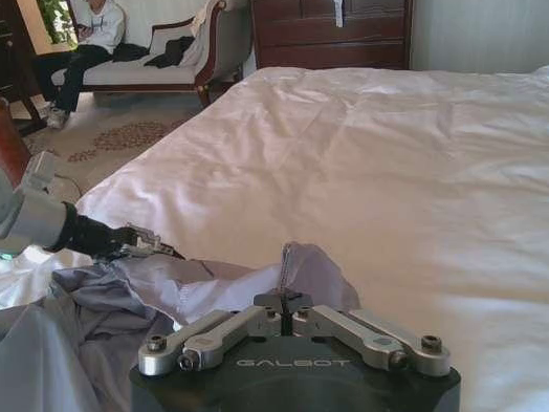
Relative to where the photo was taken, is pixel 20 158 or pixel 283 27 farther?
pixel 283 27

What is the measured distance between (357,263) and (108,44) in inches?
159.88

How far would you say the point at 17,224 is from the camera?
461 millimetres

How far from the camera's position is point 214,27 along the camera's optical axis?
297.5 cm

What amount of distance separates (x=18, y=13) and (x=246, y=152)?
4.851m

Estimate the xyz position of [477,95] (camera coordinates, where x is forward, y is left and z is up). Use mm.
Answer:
(1291, -630, 342)

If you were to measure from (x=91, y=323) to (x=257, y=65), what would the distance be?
3.042 metres

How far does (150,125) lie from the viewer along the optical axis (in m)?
3.325

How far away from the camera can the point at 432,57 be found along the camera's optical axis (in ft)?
10.844

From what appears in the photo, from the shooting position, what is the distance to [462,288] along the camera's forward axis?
1.853 ft

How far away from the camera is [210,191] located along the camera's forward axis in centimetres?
86.0

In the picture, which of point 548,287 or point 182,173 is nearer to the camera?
point 548,287

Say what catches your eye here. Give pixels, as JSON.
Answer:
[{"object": "jacket", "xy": [191, 288]}]

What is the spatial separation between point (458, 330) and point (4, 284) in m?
0.687

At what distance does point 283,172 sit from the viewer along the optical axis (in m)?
0.907

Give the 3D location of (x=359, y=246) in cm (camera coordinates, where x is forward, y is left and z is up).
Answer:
(67.3, -13.9, -6.7)

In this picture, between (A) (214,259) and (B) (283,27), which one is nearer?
(A) (214,259)

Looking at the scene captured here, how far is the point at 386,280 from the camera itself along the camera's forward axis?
0.602m
